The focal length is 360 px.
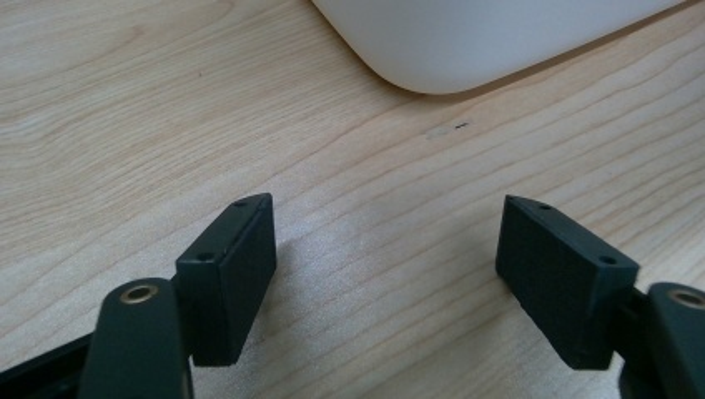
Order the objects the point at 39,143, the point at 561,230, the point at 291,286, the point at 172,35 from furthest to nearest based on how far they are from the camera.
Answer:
the point at 172,35
the point at 39,143
the point at 291,286
the point at 561,230

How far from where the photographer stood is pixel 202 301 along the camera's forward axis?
6.6cm

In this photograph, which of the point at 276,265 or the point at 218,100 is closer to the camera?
the point at 276,265

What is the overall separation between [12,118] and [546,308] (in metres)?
0.183

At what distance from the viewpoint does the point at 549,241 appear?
72 millimetres

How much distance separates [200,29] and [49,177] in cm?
8.5

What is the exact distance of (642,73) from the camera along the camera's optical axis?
14.8 cm

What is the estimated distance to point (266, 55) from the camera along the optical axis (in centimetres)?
15.0

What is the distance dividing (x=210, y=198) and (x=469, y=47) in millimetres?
97

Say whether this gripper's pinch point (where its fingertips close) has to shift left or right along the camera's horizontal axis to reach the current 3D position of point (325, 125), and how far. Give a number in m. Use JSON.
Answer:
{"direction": "left", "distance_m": 0.020}

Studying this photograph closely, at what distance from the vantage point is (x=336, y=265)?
0.353 feet

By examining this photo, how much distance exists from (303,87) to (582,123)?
0.353 feet

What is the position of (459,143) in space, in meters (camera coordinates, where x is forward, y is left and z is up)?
(0.130, -0.039, 0.020)

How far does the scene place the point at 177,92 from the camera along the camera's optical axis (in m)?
0.140

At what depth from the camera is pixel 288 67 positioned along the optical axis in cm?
14.7

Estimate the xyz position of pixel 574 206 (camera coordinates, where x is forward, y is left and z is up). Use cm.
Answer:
(11.8, -7.3, -0.2)

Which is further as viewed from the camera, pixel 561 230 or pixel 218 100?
pixel 218 100

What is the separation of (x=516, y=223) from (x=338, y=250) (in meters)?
0.051

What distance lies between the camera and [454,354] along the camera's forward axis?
0.315 ft

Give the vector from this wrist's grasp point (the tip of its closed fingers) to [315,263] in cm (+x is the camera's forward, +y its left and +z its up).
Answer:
(-0.6, 2.1, -1.2)

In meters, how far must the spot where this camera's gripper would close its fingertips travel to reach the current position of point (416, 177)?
0.022

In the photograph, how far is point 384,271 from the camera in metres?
0.107

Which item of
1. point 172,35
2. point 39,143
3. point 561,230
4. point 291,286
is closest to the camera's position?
point 561,230

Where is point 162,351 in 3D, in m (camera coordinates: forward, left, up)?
(0.051, 0.027, -0.022)

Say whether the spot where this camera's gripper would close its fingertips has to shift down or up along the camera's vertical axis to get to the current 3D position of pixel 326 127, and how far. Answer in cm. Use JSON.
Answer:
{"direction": "up", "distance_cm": 3.4}

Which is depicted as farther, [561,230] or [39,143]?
[39,143]

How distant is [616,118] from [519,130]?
0.127 feet
